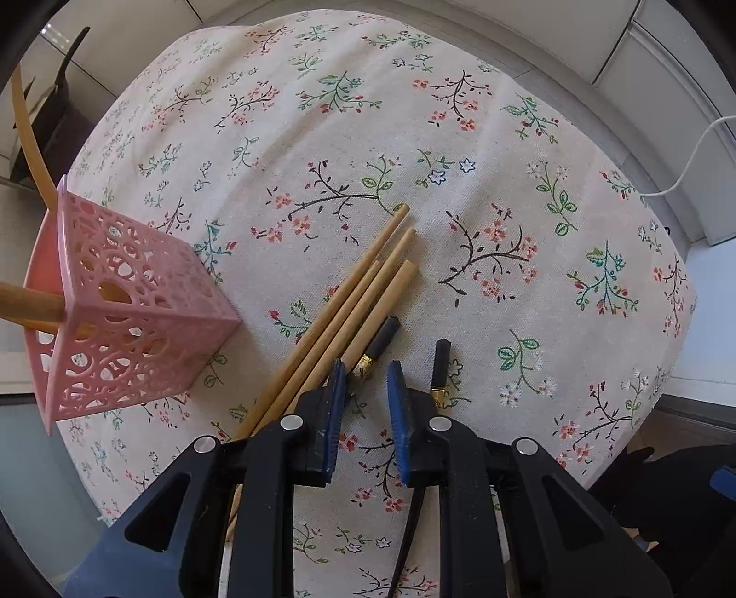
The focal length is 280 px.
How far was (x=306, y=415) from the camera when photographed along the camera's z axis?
0.285ft

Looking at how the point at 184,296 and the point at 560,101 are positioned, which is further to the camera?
the point at 560,101

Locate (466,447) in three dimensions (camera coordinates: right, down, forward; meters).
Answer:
(0.027, 0.041, 0.068)

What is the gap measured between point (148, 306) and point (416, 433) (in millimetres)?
101

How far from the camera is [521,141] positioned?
0.435 feet

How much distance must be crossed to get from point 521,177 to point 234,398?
0.20 meters

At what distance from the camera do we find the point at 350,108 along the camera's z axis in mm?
149

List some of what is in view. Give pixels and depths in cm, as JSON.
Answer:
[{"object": "flowered cloth", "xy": [414, 138], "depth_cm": 14.2}]

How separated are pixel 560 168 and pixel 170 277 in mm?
220

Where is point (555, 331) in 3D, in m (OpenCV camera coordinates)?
(0.096, 0.016, 0.122)

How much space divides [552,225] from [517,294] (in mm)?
46

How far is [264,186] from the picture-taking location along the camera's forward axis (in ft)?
0.49

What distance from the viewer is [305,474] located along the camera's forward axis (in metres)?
0.07

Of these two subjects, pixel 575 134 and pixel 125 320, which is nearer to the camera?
pixel 125 320

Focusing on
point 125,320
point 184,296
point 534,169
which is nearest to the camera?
point 125,320

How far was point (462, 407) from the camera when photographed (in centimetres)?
12.5

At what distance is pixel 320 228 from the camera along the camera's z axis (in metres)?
0.14

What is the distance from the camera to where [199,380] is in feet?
0.47
